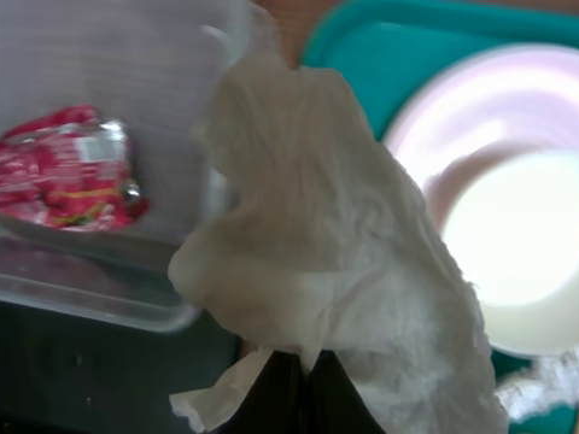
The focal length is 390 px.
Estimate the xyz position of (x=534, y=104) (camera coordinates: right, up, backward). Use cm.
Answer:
(15.3, 7.0, -23.7)

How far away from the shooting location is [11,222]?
295 millimetres

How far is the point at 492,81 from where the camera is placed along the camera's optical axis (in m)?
0.234

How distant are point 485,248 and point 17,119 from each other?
1.125 feet

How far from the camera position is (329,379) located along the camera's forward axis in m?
0.070

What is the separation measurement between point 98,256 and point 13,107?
0.122 metres

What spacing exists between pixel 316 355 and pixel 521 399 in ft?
0.737

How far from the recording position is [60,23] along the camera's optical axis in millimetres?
274

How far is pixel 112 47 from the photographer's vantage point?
0.273 m

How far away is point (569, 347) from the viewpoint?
0.220 m

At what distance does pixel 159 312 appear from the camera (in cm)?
19.6

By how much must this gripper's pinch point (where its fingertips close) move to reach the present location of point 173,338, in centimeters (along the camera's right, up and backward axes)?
(-9.2, -5.9, -20.8)

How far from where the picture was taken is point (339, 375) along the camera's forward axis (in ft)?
0.237

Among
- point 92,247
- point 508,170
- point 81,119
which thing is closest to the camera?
point 508,170

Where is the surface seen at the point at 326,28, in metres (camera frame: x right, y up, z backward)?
(0.023, 0.117, -0.242)

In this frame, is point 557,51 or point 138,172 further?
point 138,172

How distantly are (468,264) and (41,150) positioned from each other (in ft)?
0.983

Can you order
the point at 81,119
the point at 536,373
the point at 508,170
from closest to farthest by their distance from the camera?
the point at 508,170 → the point at 536,373 → the point at 81,119

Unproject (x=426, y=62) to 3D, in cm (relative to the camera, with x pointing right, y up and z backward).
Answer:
(8.9, 10.0, -24.9)

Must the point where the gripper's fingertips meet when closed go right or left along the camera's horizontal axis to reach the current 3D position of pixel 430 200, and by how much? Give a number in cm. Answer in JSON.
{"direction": "right", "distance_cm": 9.2}

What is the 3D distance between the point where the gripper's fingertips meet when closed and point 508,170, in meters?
0.186

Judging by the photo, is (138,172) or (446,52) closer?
(446,52)

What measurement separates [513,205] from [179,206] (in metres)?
0.227

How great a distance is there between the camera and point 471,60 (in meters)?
0.245

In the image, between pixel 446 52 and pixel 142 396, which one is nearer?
pixel 446 52

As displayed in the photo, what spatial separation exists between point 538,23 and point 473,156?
86mm

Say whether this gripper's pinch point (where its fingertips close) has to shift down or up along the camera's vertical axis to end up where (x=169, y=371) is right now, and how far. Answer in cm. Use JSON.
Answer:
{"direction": "down", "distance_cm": 8.7}
